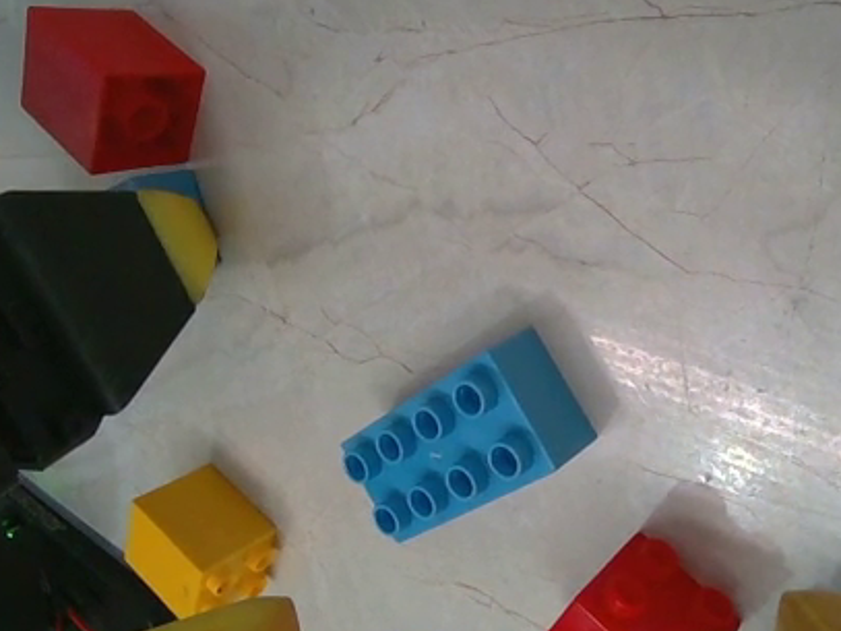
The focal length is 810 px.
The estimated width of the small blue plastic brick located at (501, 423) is 3.1 centimetres.
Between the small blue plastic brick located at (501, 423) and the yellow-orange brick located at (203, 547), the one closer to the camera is the small blue plastic brick.
